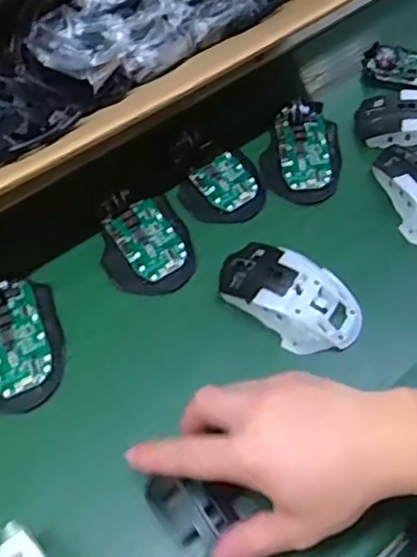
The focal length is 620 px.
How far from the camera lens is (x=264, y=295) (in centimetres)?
47.4

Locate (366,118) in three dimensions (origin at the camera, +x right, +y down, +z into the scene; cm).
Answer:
(15.0, -15.2, 56.4)

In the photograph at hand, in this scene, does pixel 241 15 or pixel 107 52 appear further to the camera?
pixel 241 15

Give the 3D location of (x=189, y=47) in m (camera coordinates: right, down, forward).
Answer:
(-0.018, -0.210, 0.543)

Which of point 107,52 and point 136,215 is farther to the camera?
point 136,215

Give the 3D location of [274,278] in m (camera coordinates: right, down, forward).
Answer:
(0.051, -0.001, 0.475)

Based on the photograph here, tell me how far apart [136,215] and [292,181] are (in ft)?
0.46

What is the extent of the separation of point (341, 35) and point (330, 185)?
36.1cm

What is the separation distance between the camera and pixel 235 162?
0.56m

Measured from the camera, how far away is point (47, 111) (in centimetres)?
50.4

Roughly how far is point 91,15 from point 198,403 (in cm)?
32.1

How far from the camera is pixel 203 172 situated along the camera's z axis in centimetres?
56.1

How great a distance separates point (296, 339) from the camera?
480 mm

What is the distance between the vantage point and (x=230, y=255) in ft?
1.68

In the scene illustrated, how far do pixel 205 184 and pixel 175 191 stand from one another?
0.03m

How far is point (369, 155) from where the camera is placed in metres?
0.56

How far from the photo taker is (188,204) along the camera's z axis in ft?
1.82

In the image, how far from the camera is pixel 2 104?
482mm

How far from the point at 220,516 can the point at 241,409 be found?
2.75 inches

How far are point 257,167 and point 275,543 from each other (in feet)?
1.03
